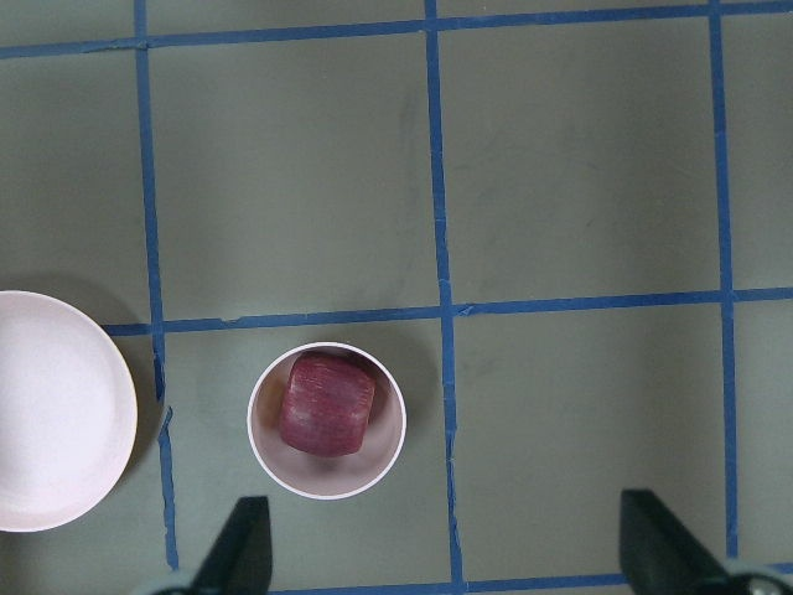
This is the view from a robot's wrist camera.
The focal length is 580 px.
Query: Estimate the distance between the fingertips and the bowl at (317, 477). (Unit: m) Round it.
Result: About 0.32 m
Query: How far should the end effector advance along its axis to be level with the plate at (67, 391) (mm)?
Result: About 319 mm
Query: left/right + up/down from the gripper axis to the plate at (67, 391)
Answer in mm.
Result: Left 295 mm; down 54 mm
